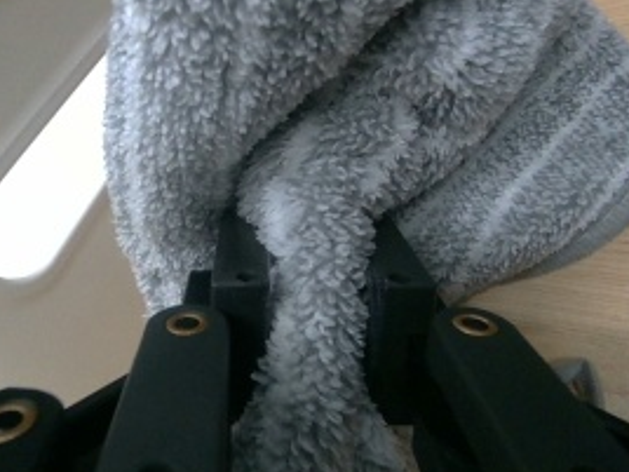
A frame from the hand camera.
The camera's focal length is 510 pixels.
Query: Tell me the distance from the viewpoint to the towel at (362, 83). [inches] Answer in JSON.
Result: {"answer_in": 3}
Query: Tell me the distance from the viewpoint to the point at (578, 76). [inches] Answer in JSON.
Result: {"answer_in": 4}
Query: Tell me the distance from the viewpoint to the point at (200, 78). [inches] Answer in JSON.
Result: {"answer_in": 3}
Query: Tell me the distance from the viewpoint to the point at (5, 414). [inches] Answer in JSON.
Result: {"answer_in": 2}
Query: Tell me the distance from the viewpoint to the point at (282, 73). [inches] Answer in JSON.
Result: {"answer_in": 3}
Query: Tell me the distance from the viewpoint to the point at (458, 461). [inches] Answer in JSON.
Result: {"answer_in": 3}
